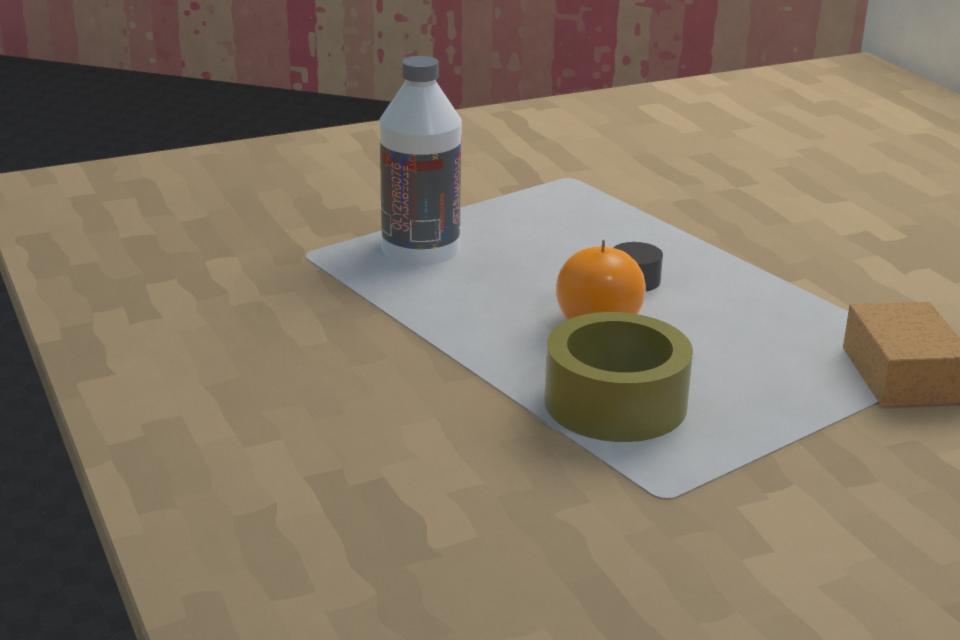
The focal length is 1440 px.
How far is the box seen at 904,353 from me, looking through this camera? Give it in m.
The box seen at 904,353 sits about 1.05 m away.
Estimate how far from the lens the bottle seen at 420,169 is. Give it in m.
Around 1.21 m.
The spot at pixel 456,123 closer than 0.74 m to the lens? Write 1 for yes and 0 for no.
0
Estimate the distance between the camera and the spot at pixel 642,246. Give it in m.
Depth: 1.23 m.
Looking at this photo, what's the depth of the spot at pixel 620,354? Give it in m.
Approximately 1.08 m.
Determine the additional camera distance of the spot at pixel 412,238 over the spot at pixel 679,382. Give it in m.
Looks like 0.23 m.
